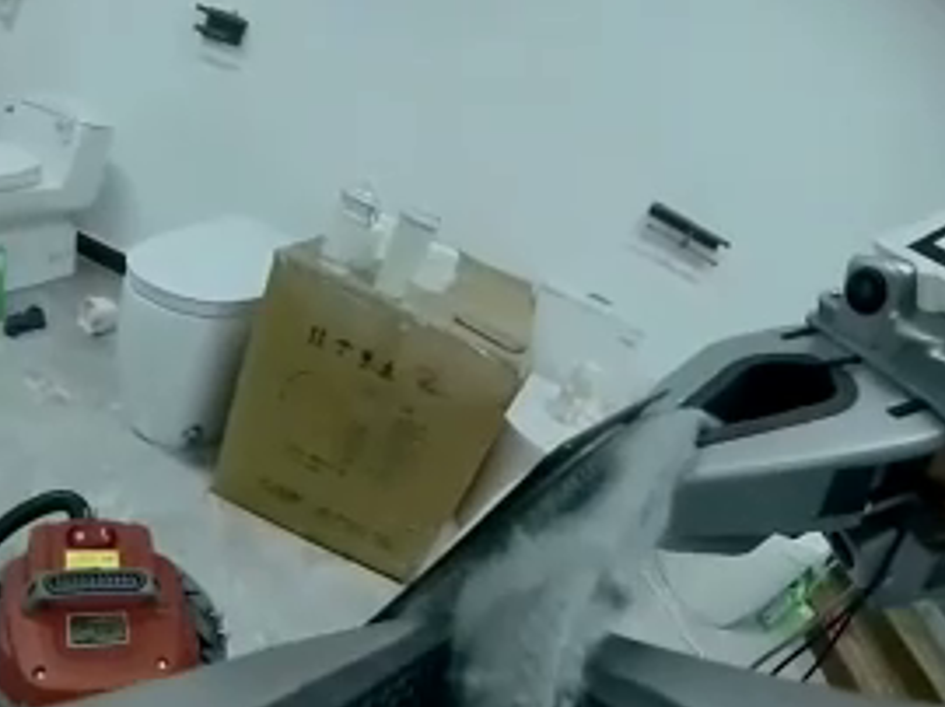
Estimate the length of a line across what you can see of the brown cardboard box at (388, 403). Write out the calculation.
Actual span: about 56.0 cm
Opposite edges: (247, 356), (496, 439)
Apparent span = sqrt((496 - 247)^2 + (439 - 356)^2) = 262 px
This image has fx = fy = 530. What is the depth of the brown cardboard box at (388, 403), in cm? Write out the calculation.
Depth = focal length * actual span / apparent span = 530 * 56.0 / 262 = 113.3 cm
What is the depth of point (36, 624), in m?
0.422
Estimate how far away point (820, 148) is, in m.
1.565
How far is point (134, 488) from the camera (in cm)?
114.9
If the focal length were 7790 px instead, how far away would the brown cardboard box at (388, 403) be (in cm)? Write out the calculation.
Depth = focal length * actual span / apparent span = 7790 * 56.0 / 262 = 1665.0 cm
